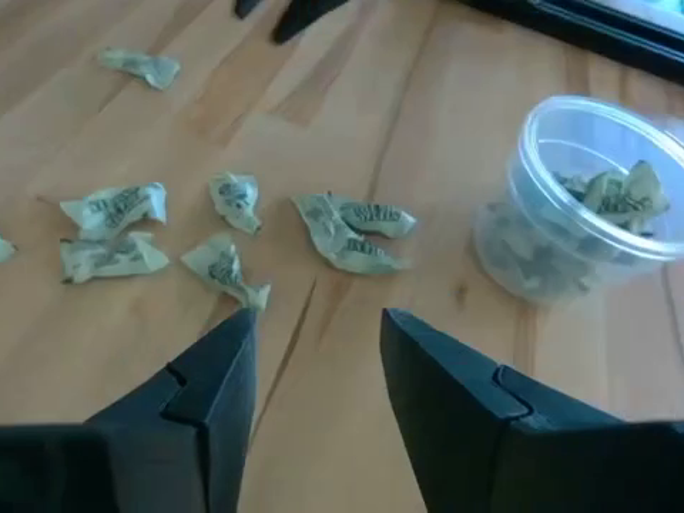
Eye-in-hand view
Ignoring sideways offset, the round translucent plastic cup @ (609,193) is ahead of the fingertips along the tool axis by 0.12 m.
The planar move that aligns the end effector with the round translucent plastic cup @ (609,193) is 0.15 m to the right and 0.00 m up.
